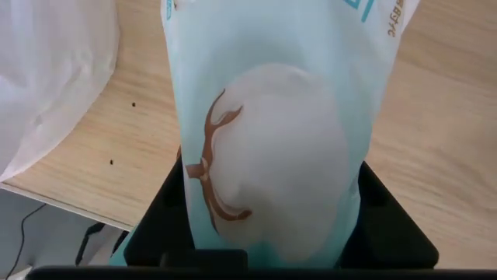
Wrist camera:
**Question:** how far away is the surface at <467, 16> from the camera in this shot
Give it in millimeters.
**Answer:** roughly 263 millimeters

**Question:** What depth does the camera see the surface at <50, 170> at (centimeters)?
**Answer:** roughly 22.6 centimeters

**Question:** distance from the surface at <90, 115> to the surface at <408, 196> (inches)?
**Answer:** roughly 12.0 inches

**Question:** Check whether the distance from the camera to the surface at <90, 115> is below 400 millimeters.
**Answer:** yep

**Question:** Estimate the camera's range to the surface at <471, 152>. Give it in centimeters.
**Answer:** roughly 24.3 centimeters

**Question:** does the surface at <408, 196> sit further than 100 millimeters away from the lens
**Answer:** yep

